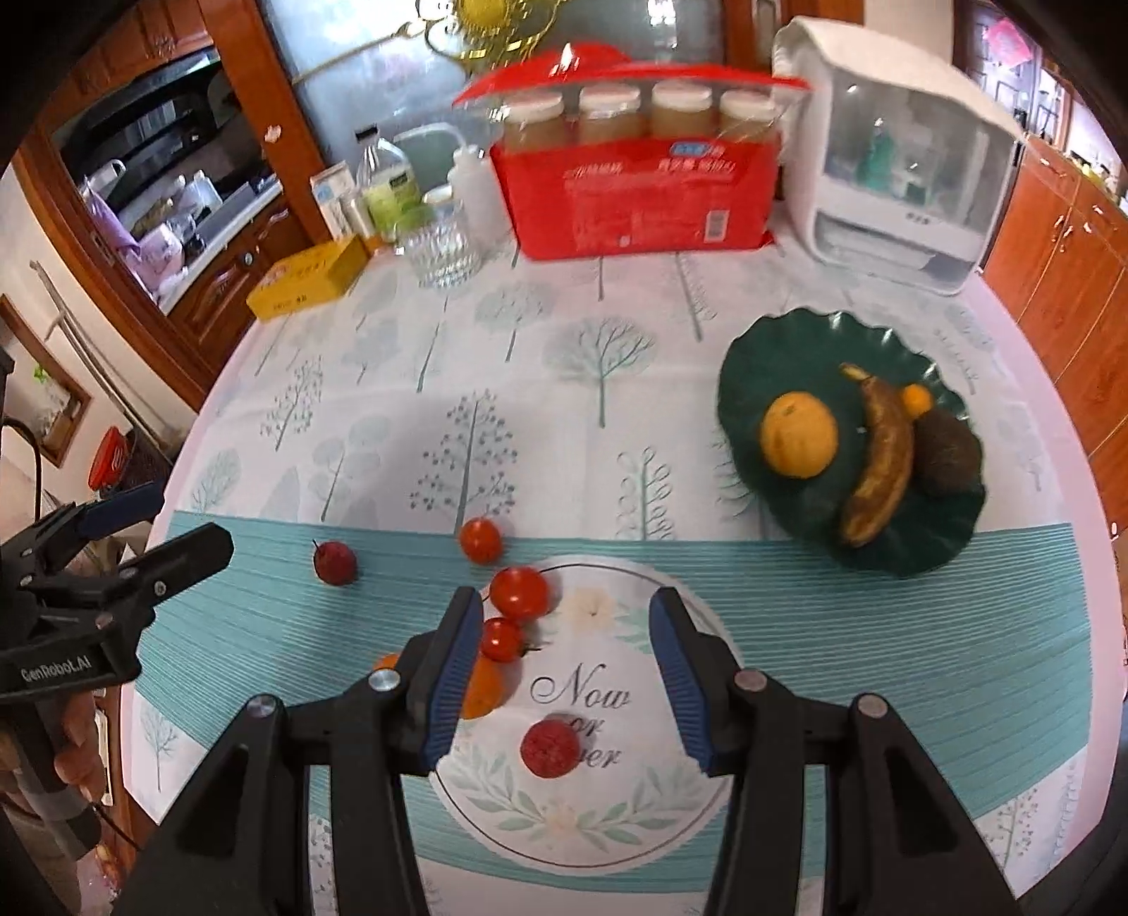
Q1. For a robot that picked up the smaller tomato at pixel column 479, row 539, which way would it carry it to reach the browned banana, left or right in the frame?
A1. Right

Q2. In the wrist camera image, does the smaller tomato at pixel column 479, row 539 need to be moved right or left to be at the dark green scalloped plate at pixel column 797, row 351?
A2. Right

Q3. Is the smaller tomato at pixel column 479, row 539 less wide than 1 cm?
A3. No

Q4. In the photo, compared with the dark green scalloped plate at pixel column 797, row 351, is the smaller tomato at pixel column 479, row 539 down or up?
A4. Down

